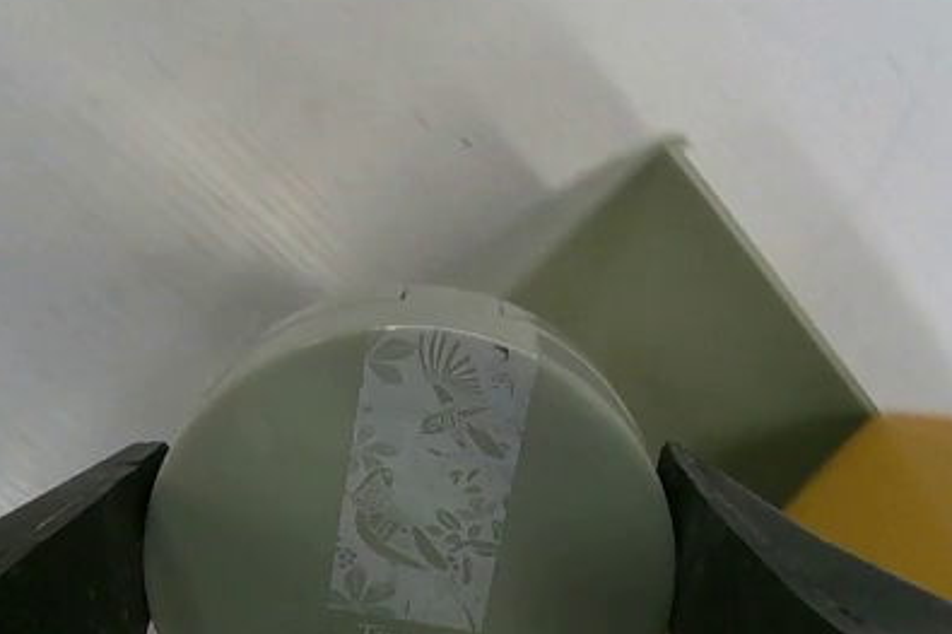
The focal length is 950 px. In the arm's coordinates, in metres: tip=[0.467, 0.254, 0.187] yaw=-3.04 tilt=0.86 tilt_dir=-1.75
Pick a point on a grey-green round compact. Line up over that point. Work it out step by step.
Grey-green round compact: pixel (413, 531)
Where the gripper would land: (414, 468)
Gap right in the image: about -0.006 m
Gap up in the image: about -0.005 m
Image right, in the arm's axes = (cos(yaw), sin(yaw)) = (cos(-3.04), sin(-3.04)) = (-0.995, -0.101)
Image up, in the arm's axes = (-sin(yaw), cos(yaw)) = (0.101, -0.995)
Move = gap right * image right + gap up * image up = -0.006 * (-0.995, -0.101) + (-0.005) * (0.101, -0.995) = (0.005, 0.006) m
Goal = tip + move = (0.467, 0.254) + (0.005, 0.006) = (0.472, 0.260) m
Distance to move = sqrt(0.005^2 + 0.006^2) = 0.008 m
Lined up before moving (within 0.02 m)? 0.008 < 0.02, so yes
